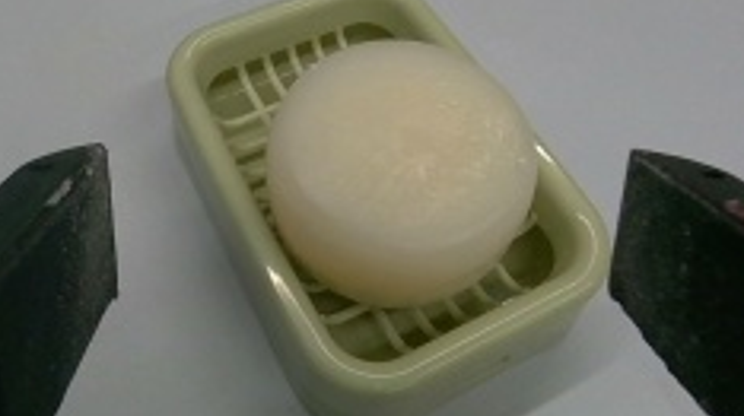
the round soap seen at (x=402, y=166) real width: 6.5 cm
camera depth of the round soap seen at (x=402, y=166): 15.9 cm
